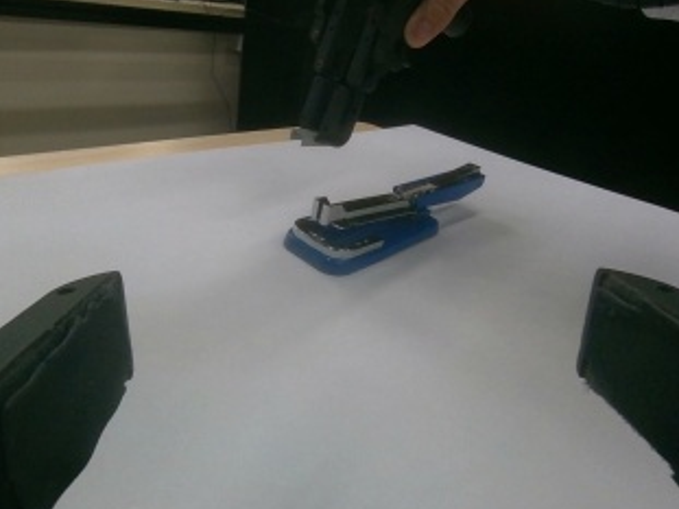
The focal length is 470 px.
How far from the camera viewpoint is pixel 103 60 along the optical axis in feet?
4.579

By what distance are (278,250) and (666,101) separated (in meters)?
0.807

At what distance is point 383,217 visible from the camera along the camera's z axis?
350 millimetres

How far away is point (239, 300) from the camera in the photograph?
0.862 ft

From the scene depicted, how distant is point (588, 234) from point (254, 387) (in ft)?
1.278

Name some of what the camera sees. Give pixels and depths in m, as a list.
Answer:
- stapler [383, 221]: 0.351 m

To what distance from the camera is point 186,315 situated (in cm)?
24.1

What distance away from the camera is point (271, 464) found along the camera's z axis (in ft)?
0.581

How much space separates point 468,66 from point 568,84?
19.9 cm

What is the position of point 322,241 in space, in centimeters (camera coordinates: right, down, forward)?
(-1.2, -0.8, 31.2)

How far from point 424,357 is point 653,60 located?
0.830 meters

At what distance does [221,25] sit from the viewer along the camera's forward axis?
1.550 metres

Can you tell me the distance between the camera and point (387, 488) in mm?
179

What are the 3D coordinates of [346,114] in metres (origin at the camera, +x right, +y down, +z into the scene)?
(0.004, -0.090, 0.307)

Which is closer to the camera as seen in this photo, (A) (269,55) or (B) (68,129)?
(B) (68,129)

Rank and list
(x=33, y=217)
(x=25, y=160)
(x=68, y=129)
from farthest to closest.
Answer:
(x=68, y=129) → (x=25, y=160) → (x=33, y=217)

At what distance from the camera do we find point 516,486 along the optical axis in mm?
194

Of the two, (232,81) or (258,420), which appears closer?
(258,420)
